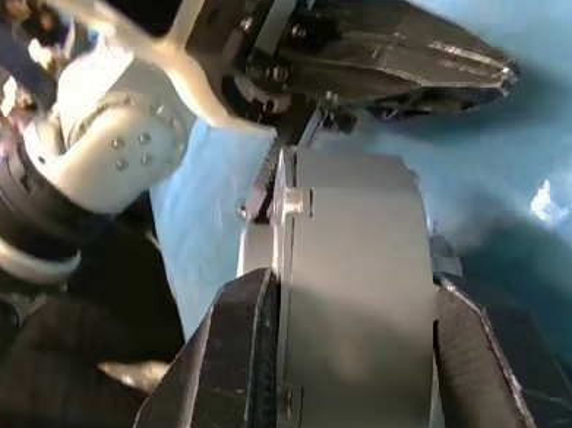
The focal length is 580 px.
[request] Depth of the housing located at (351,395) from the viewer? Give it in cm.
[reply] 8.5 centimetres
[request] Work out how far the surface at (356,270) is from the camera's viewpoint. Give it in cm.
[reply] 9.0 centimetres
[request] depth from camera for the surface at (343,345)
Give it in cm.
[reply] 8.6 centimetres
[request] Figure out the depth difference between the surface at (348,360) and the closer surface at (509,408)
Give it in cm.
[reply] 2.1 centimetres
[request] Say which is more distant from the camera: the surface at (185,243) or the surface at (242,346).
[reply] the surface at (185,243)
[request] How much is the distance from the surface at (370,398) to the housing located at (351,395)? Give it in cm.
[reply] 0.3 centimetres
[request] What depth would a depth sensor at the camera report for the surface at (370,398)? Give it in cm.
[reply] 8.5 centimetres
